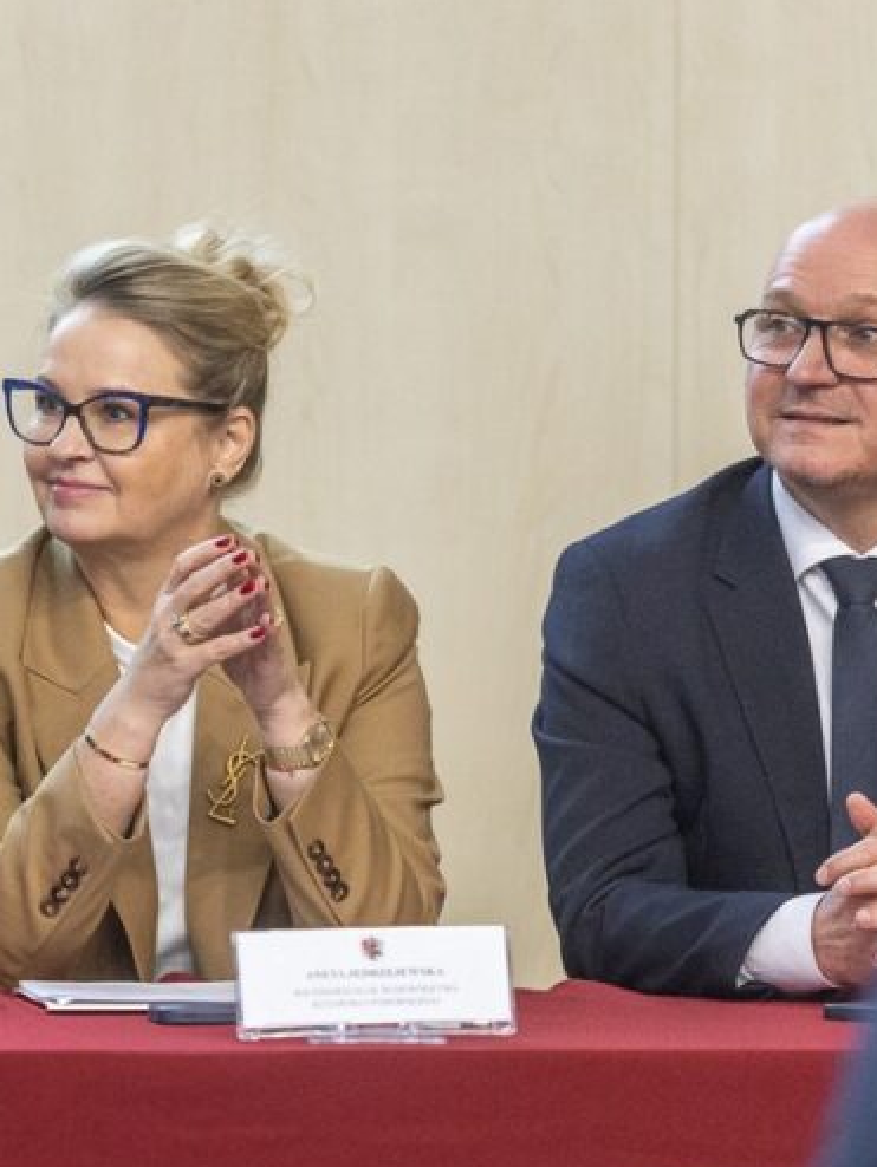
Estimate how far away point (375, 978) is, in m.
5.008
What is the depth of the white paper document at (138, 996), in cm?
541.0
